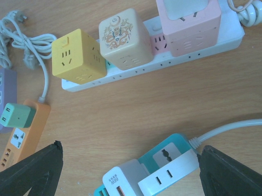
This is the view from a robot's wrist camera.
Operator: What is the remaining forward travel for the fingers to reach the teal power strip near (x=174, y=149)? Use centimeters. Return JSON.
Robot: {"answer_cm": 8.3}
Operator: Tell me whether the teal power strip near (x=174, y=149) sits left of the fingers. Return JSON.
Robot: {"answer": false}
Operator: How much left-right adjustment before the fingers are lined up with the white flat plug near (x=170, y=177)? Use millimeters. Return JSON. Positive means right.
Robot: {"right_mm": 36}
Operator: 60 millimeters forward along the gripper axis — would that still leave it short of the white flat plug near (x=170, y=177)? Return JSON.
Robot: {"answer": false}
